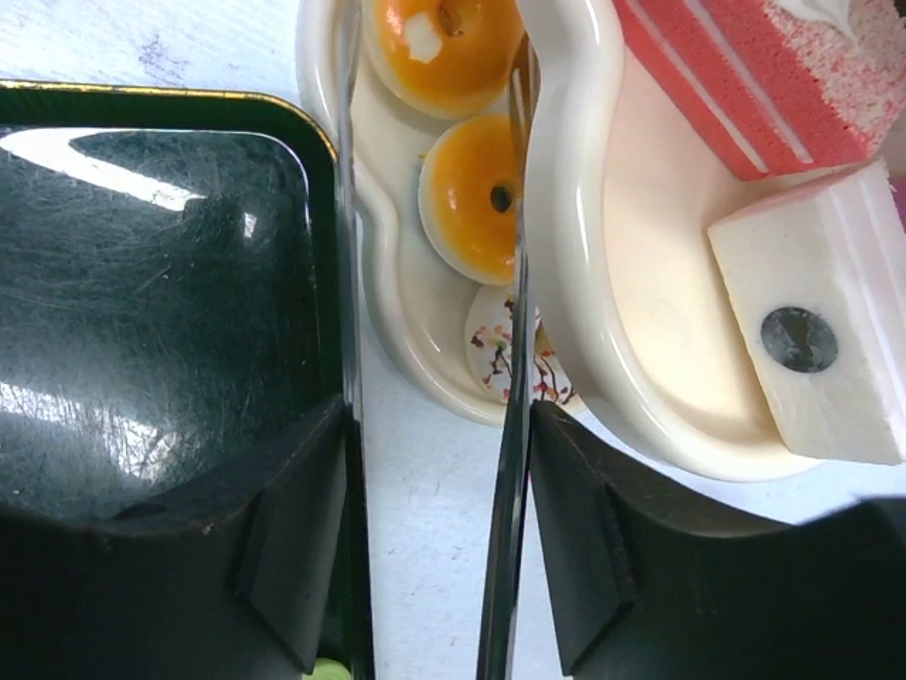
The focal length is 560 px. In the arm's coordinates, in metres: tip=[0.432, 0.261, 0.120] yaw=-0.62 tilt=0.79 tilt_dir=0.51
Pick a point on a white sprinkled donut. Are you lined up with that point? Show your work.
White sprinkled donut: pixel (489, 325)
Going straight down, the gripper lands at: (352, 345)
Gap right in the picture: about 0.055 m
Gap up in the picture: about 0.009 m
Picture right, in the arm's axes = (cos(yaw), sin(yaw)) = (cos(-0.62), sin(-0.62)) = (0.814, -0.581)
Picture up, in the arm's axes = (-sin(yaw), cos(yaw)) = (0.581, 0.814)
Move = gap right * picture right + gap up * picture up = 0.055 * (0.814, -0.581) + 0.009 * (0.581, 0.814) = (0.050, -0.025) m
Goal = tip + move = (0.432, 0.261) + (0.050, -0.025) = (0.482, 0.236) m
Distance to move = sqrt(0.050^2 + (-0.025)^2) = 0.056 m
Lined up (within 0.02 m)? 0.056 >= 0.02, so no
